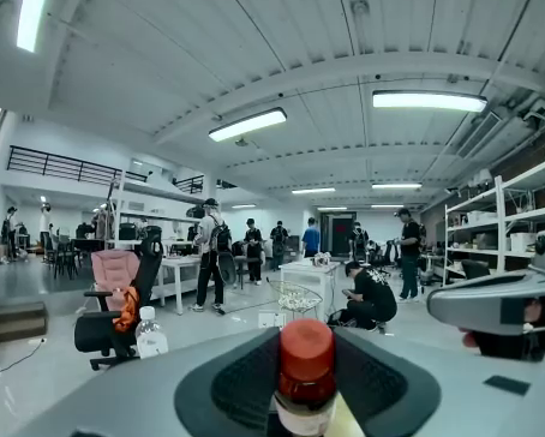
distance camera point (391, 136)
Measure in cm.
262.3 cm.
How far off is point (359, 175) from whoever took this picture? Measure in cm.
451.5 cm.
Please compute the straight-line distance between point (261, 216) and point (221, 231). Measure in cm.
297.0 cm.
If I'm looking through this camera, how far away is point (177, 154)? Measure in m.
3.616 m.
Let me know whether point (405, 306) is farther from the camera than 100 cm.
Yes.
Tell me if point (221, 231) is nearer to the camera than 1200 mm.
No.
